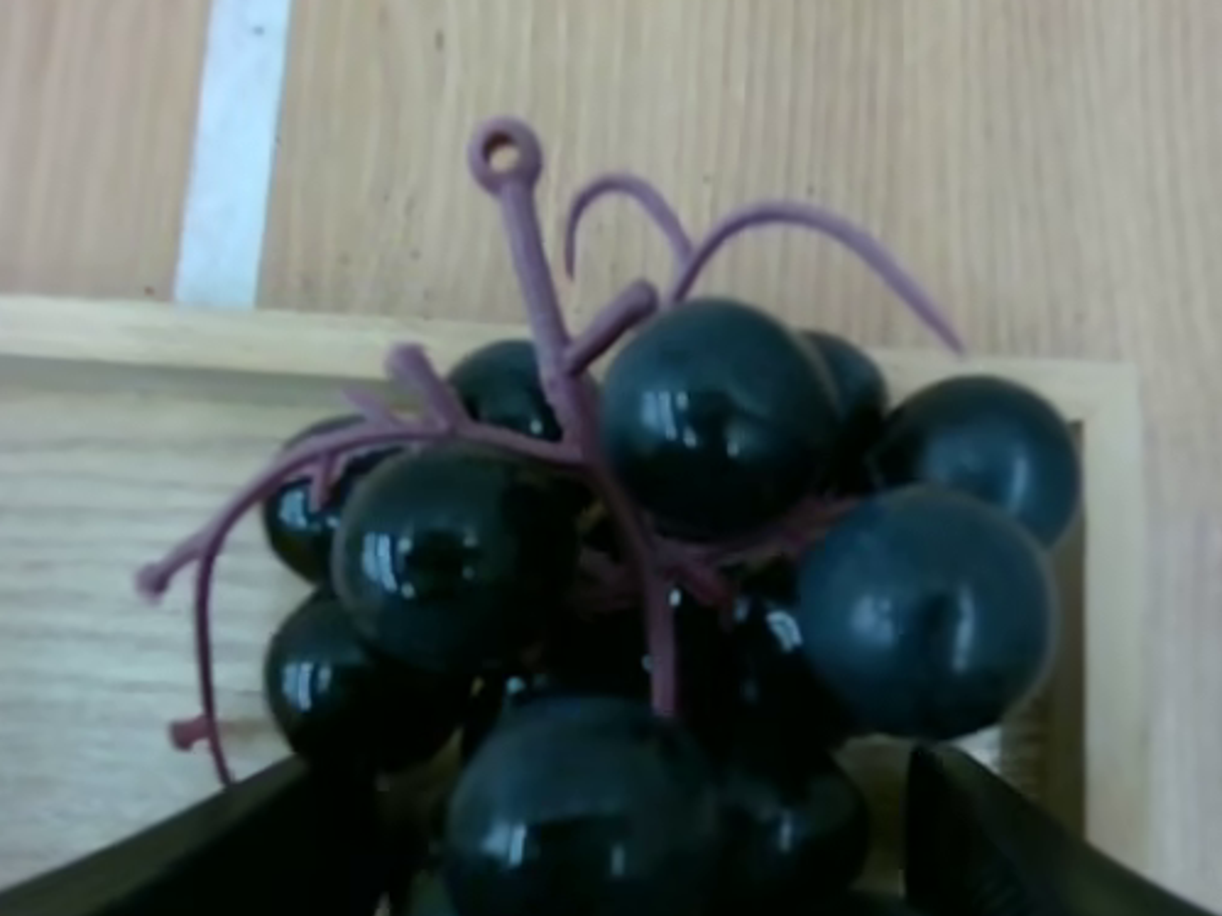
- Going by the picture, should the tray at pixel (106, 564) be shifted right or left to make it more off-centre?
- left
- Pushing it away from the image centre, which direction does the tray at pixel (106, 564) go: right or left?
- left
